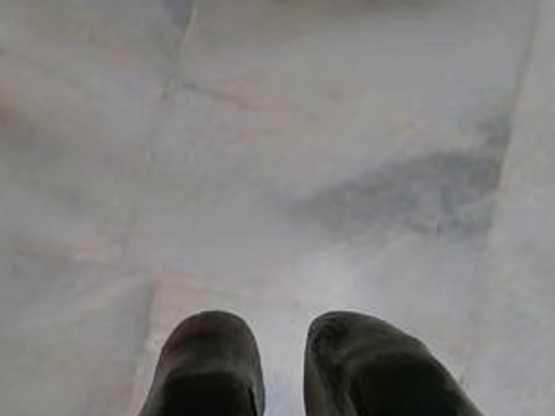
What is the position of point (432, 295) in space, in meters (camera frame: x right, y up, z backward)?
(0.139, -0.081, -0.705)

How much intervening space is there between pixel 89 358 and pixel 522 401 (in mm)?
389

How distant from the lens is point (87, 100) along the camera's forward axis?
0.772 metres

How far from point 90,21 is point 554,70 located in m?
0.472

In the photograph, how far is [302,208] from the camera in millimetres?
730

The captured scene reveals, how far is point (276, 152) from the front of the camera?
75.0 cm

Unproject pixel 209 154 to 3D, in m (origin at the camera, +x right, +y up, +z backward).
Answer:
(-0.068, 0.051, -0.749)

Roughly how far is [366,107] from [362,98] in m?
0.011

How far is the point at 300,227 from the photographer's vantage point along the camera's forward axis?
28.49 inches

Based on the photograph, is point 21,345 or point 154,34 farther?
point 154,34

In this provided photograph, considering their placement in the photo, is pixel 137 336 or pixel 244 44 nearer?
pixel 137 336

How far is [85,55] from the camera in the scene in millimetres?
793

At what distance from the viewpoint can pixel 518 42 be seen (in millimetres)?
802

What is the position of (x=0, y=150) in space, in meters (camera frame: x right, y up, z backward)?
(-0.280, 0.058, -0.753)

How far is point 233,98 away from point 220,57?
50mm

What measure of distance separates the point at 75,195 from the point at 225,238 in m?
0.155

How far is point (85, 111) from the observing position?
0.768 m

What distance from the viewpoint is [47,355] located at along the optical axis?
679 mm

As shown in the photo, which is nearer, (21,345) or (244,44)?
(21,345)

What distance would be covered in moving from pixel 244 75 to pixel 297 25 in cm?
7.9

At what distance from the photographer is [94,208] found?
72.9 centimetres
